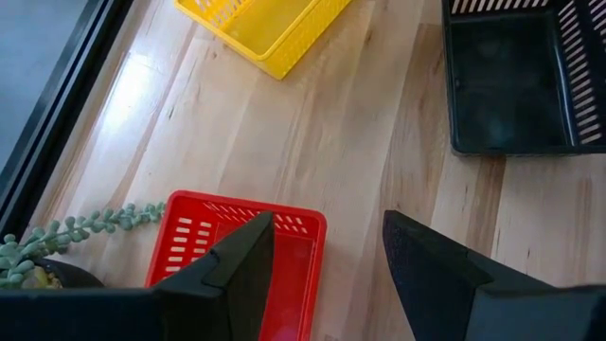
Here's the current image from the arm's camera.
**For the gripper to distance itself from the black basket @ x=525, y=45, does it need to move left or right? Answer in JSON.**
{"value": "left"}

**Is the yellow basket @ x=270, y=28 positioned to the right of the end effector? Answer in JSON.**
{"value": false}

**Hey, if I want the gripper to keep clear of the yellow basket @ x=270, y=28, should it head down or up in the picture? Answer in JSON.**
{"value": "down"}

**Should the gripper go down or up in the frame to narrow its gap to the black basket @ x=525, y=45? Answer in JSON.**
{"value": "up"}

